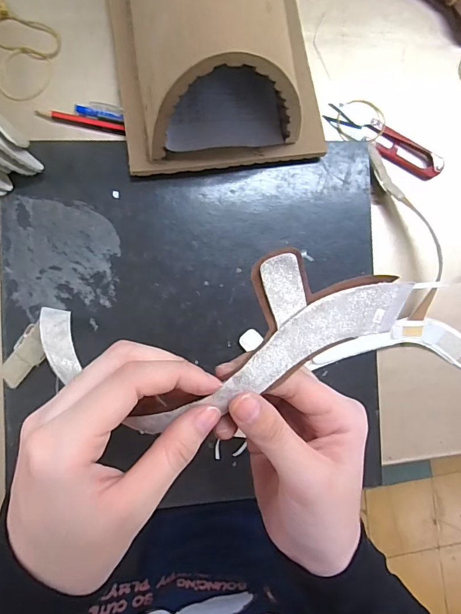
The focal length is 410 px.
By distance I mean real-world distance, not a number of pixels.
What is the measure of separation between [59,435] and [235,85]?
0.997 ft

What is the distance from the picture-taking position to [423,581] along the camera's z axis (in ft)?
3.66

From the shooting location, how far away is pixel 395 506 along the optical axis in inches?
43.78

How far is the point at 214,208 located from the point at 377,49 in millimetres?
222

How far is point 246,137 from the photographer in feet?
1.09

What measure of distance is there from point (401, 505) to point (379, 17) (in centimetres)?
113.4

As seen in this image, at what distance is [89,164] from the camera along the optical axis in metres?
0.33

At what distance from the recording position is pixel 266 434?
0.650ft

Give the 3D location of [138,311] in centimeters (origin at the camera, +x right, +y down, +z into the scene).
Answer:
(-7.4, 0.3, 33.6)

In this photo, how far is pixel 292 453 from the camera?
198 millimetres

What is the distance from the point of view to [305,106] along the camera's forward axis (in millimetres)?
349

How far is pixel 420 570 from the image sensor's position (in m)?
1.12

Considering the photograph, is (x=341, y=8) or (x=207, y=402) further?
(x=341, y=8)

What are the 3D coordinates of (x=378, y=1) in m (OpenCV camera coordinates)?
(0.140, -0.289, 0.389)

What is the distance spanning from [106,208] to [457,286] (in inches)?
12.84

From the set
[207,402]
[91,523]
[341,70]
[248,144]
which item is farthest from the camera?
[341,70]

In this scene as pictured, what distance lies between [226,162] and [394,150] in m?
0.17

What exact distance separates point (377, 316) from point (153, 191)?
21.0 cm

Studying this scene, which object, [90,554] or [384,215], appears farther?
[384,215]

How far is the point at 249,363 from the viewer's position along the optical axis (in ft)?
0.63

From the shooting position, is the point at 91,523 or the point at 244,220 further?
the point at 244,220

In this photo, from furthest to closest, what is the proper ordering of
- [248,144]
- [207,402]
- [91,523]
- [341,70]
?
1. [341,70]
2. [248,144]
3. [207,402]
4. [91,523]

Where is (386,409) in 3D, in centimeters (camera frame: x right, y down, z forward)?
(14.5, 9.5, 38.4)
